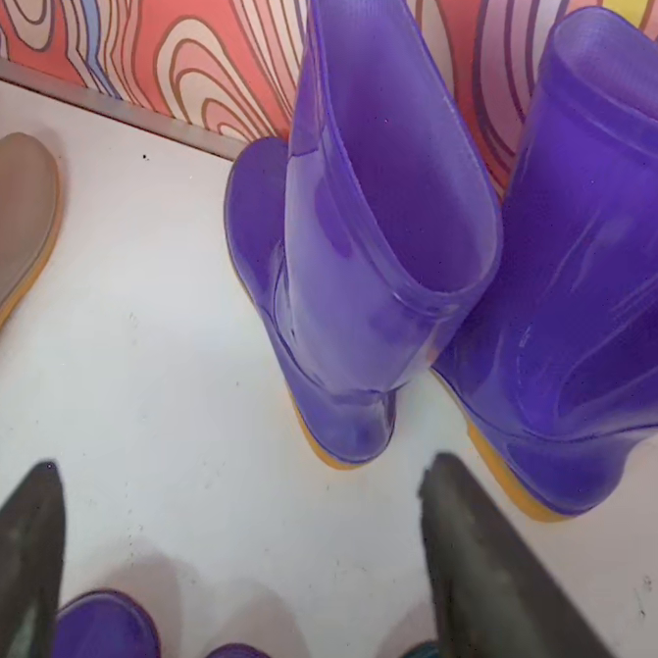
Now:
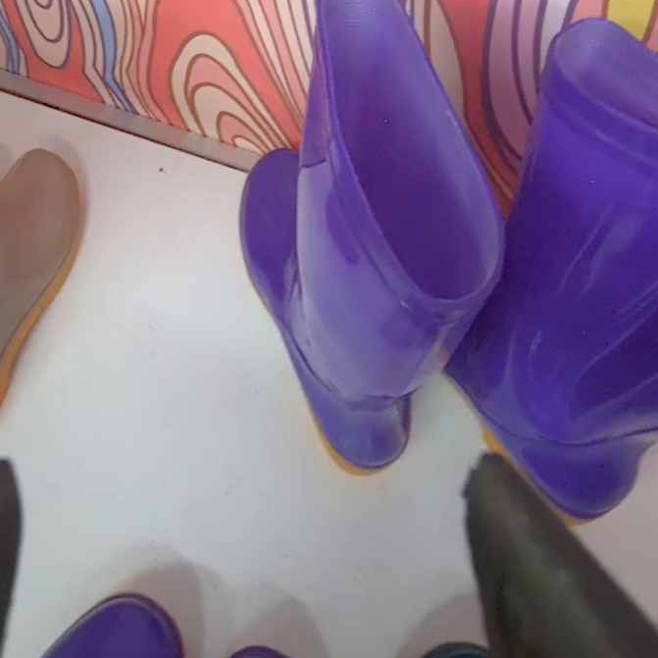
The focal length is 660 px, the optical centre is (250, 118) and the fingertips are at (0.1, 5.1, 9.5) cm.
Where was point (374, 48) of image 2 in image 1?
[368, 33]
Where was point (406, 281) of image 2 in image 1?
[401, 272]
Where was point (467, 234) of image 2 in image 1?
[462, 225]
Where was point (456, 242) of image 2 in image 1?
[450, 234]
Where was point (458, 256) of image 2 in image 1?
[452, 248]
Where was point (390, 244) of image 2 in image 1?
[384, 233]
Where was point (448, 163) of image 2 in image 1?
[442, 153]
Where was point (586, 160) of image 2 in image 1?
[584, 151]
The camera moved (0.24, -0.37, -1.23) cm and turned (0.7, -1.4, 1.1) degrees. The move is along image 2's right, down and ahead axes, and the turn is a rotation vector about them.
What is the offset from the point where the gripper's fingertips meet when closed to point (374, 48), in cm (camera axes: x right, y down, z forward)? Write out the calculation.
Match in image 1: (368, 33)
Lens distortion: small, but non-square pixels can throw off triangulation
Depth ≈ 30.0 cm
Right of the camera ≈ 5.7 cm
Down from the camera ≈ -3.0 cm
From the fingertips = (right, down, depth) − fingertips = (5.7, -3.0, 30.0) − (0.1, 5.1, 9.5) = (5.6, -8.1, 20.5) cm
Between the fingers? no
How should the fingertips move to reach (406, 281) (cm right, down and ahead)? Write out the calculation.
Match in image 1: (401, 272)
Lens distortion: small
With the camera's turn undone = (401, 272) rotated by (-0.7, 1.4, -1.1) degrees = (422, 278)
Parallax in x = 422 − 406 = 16 px
Pixels from centre = 422 − 250 = 172 px
Depth = (focal length × move right − pixels from centre × move ahead) ÷ parallax = (660 × 0.24 − 172 × (-1.23)) ÷ 16 = (158.4 − (-211.56)) ÷ 16 = 369.96 ÷ 16 = 23.1 cm
Right of the camera ≈ 5.5 cm
Down from the camera ≈ 5.3 cm
From the fingertips = (right, down, depth) − fingertips = (5.5, 5.3, 23.1) − (0.1, 5.1, 9.5) = (5.4, 0.2, 13.6) cm
Between the fingers? no
